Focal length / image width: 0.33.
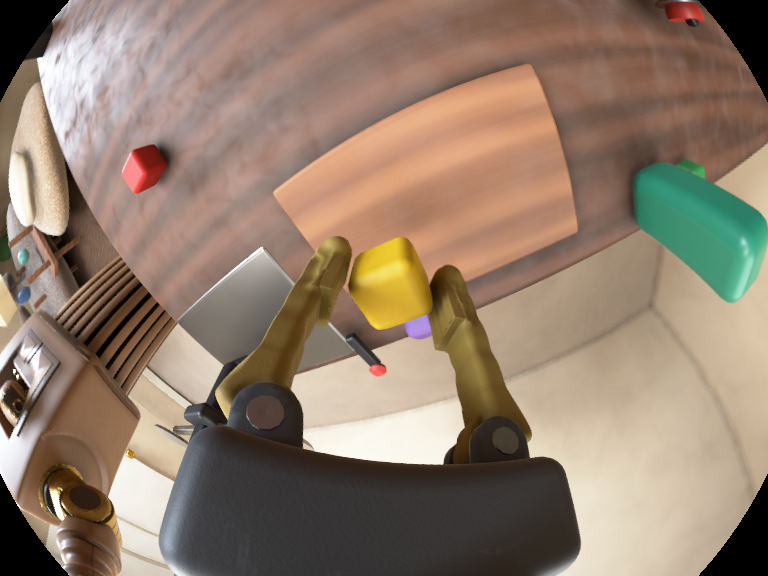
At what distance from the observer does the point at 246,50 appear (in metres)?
0.11

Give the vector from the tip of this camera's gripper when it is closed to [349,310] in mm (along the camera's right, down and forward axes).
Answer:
(-37, 29, 118)

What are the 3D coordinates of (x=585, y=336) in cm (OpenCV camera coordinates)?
(140.8, 33.9, 138.9)

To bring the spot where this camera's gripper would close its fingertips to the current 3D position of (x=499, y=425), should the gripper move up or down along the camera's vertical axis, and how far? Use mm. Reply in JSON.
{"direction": "down", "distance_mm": 47}

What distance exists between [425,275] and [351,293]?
0.04 m

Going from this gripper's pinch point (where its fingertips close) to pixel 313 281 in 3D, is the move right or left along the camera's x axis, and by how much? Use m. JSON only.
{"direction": "left", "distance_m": 0.030}

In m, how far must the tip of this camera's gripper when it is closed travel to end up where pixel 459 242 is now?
0.09

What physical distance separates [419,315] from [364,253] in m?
0.04

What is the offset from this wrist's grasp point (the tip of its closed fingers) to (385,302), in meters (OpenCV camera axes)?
(-0.002, 0.013, -0.025)

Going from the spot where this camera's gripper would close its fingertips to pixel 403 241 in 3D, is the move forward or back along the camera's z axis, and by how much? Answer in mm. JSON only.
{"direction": "back", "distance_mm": 18}

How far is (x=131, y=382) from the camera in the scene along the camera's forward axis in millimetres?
356

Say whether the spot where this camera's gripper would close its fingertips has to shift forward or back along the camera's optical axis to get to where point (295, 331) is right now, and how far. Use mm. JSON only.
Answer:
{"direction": "back", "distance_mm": 59}

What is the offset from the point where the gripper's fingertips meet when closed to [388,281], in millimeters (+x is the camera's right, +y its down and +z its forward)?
(-1, 4, -31)

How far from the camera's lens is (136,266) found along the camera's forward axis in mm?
228

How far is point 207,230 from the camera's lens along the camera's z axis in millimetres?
203

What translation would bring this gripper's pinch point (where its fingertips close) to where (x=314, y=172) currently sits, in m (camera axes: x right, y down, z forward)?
(-0.053, -0.076, 0.031)

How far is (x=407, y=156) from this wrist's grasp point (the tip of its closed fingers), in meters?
0.09

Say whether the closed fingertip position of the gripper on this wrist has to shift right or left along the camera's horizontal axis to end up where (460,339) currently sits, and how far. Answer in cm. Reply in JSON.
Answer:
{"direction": "right", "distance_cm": 2.9}

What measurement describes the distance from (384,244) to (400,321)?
3.7 cm

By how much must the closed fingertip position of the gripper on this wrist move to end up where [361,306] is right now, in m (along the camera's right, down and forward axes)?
(-0.013, 0.015, -0.023)
